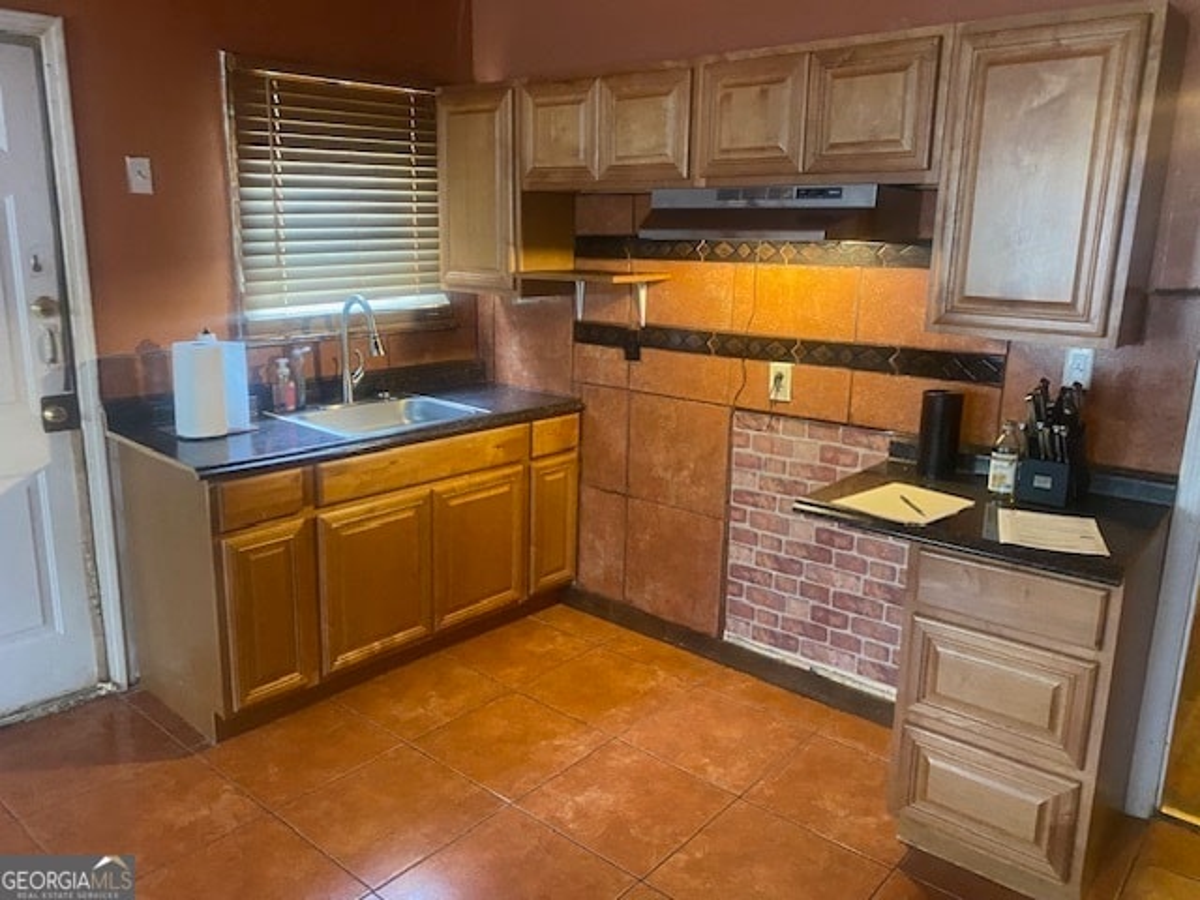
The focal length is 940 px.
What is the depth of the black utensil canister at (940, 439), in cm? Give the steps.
Endpoints: (944, 388), (935, 479)
True size ≈ 25.5 cm
Apparent size = sqrt((944 - 935)^2 + (479 - 388)^2) = 91 px
Distance = focal length * true size / apparent size = 940 * 25.5 / 91 = 263.4 cm
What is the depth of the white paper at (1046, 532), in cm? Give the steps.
Endpoints: (997, 526), (1104, 538)
True size ≈ 25.2 cm
Apparent size = sqrt((1104 - 997)^2 + (538 - 526)^2) = 108 px
Distance = focal length * true size / apparent size = 940 * 25.2 / 108 = 219.3 cm
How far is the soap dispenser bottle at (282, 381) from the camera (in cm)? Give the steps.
Endpoints: (282, 357), (286, 412)
True size ≈ 19.3 cm
Apparent size = sqrt((286 - 282)^2 + (412 - 357)^2) = 55 px
Distance = focal length * true size / apparent size = 940 * 19.3 / 55 = 329.9 cm
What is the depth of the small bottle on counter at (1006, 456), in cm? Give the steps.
Endpoints: (1010, 421), (998, 496)
True size ≈ 20.3 cm
Apparent size = sqrt((1010 - 998)^2 + (496 - 421)^2) = 76 px
Distance = focal length * true size / apparent size = 940 * 20.3 / 76 = 251.1 cm
